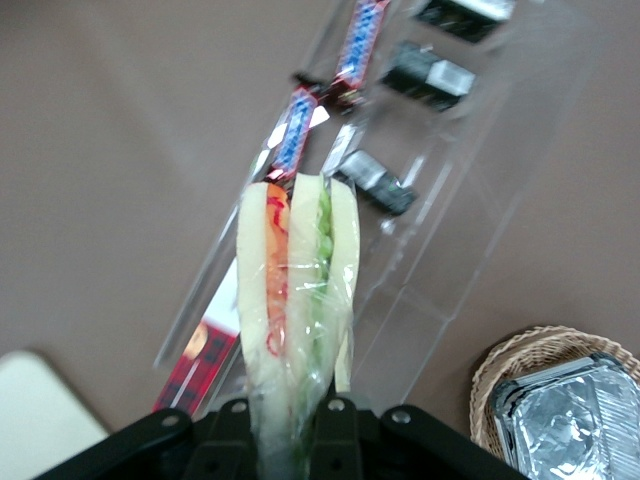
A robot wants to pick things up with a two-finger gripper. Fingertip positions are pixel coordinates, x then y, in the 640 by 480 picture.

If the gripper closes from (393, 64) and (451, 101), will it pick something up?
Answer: No

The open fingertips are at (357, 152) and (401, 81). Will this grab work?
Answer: No

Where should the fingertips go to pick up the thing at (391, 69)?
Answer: [[409, 115], [435, 49]]

